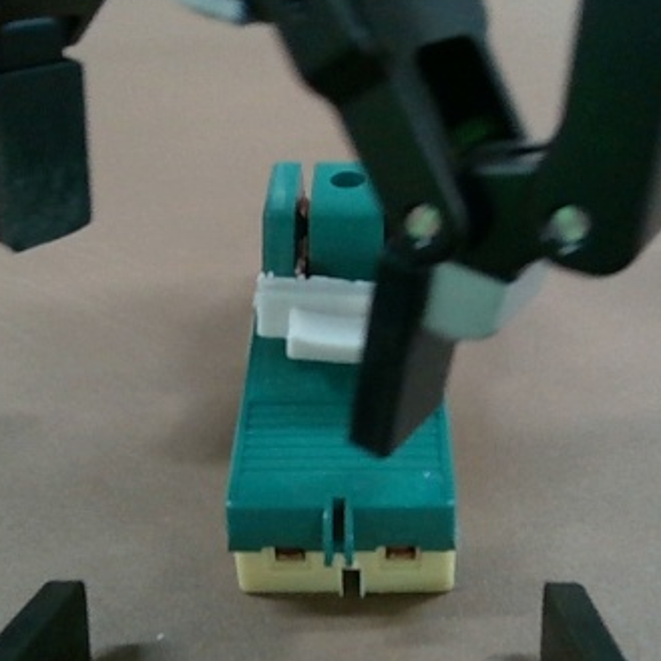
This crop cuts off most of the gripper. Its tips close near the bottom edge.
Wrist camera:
Determine the lateral and vertical displacement of the end effector required to align it with the switch @ column 342, row 469 in the end effector's frame. Answer in centimeters. 0.6cm right and 3.9cm up
Estimate the distance from the camera to the switch @ column 342, row 469. Answer in centimeters. about 14.6cm
